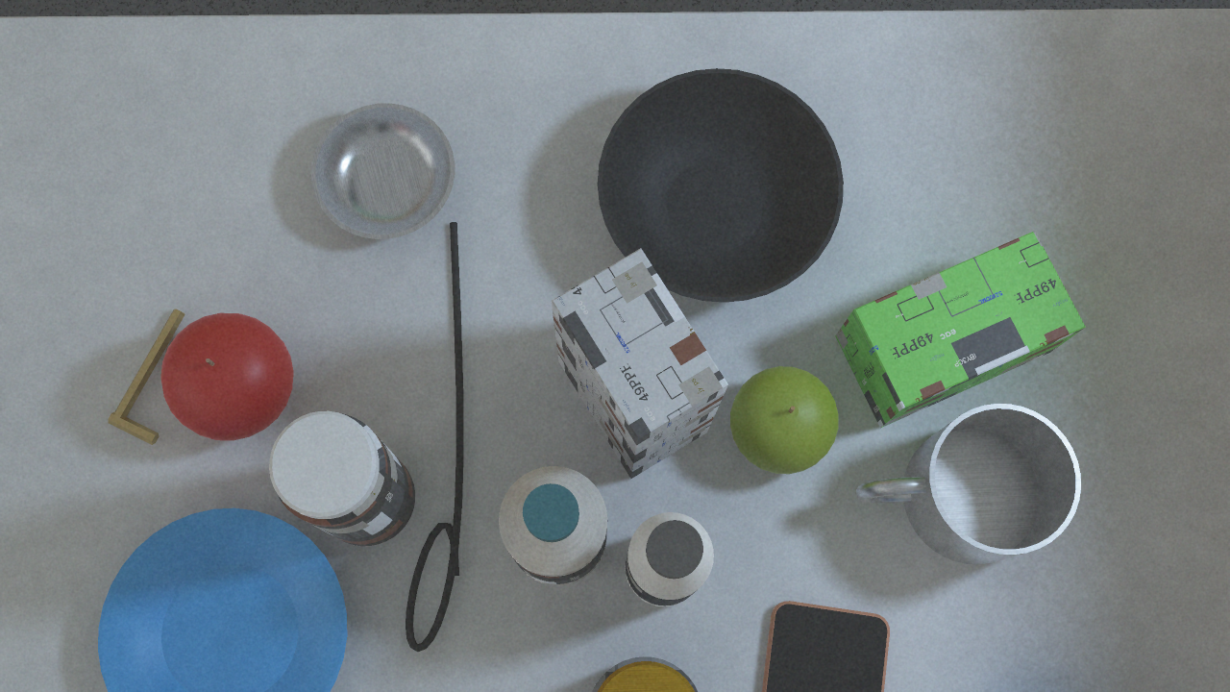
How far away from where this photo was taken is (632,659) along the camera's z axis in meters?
0.766

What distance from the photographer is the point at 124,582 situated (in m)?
0.864

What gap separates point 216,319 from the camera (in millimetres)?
859

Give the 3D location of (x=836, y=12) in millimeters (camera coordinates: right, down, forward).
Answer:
(151, -227, 975)

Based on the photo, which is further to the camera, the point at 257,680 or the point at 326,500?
the point at 257,680

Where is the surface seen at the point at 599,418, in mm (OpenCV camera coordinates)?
(-10, 44, 877)

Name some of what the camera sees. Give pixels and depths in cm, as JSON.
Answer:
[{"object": "box", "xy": [958, 329], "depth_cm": 85.3}, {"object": "jar", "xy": [341, 479], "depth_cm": 74.5}]

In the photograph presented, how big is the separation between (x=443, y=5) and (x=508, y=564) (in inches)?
43.24

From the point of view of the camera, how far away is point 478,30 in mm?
969

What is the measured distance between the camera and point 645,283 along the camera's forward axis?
2.524 ft

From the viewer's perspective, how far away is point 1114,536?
897mm

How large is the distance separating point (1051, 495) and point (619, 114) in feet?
1.213

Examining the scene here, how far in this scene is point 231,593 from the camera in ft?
2.883

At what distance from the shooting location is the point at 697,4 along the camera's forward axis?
5.972 feet

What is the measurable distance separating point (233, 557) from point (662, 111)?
390mm

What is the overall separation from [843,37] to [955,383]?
0.267 metres

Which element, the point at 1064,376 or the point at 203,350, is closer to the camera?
the point at 203,350

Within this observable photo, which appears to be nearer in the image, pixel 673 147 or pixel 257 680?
pixel 257 680
